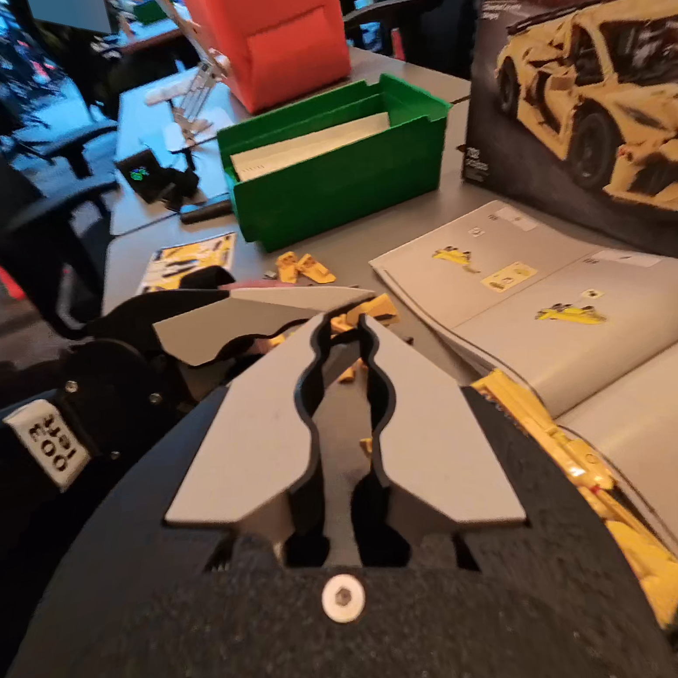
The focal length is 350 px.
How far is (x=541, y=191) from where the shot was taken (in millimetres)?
413

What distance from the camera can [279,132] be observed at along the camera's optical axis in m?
0.576

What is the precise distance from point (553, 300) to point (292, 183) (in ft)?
1.025

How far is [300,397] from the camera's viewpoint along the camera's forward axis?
0.301 ft

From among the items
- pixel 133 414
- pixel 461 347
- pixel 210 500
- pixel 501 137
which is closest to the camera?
pixel 210 500

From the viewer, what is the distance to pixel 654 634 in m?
0.046

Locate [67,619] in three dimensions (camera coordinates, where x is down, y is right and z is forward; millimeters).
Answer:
(41, -39, 50)

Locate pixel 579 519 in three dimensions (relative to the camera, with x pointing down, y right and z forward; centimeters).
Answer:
(3.3, 4.4, 6.1)

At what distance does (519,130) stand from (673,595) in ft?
1.425

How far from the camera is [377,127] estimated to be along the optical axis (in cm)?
58.8

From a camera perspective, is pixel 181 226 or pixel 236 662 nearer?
pixel 236 662

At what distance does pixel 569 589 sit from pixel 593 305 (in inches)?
11.77

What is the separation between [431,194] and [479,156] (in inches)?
2.87

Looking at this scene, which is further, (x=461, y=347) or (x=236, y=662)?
(x=461, y=347)

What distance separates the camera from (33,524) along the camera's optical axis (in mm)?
131

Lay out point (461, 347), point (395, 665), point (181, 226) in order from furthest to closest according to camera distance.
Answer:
point (181, 226) → point (461, 347) → point (395, 665)

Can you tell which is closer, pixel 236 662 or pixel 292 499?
pixel 236 662

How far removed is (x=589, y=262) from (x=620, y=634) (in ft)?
1.230

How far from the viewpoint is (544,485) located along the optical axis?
6.7 centimetres

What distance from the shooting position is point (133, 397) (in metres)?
0.171

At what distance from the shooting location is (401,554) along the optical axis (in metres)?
0.225

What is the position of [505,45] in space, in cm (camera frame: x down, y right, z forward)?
(-30.2, 17.3, 37.5)

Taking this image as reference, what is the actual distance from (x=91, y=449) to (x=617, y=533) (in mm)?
256
